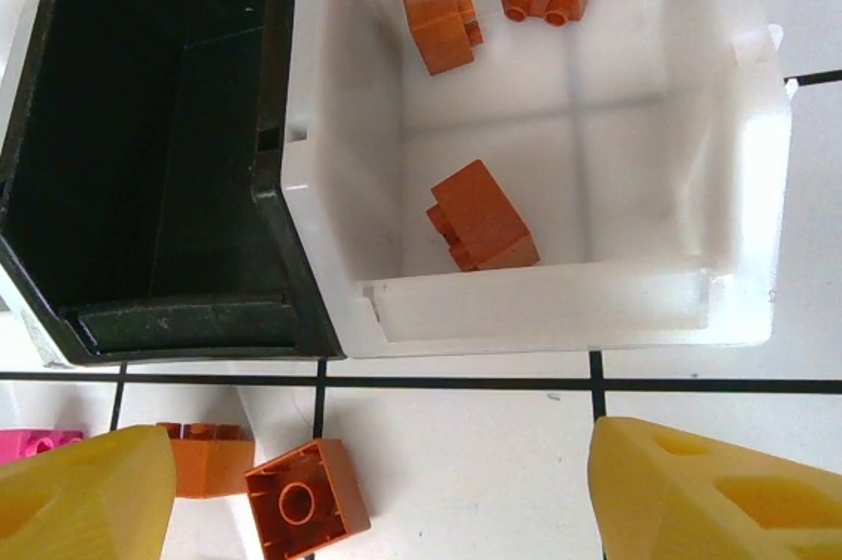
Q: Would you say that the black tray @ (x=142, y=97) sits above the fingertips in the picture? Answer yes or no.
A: Yes
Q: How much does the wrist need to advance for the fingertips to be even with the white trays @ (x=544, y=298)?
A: Around 7.2 cm
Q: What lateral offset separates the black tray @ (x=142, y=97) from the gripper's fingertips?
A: 10.4 cm left
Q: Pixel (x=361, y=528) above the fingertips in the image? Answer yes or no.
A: No
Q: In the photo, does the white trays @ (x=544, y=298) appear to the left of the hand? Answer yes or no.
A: No
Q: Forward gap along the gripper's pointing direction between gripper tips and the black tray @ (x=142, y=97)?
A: Around 19.8 cm
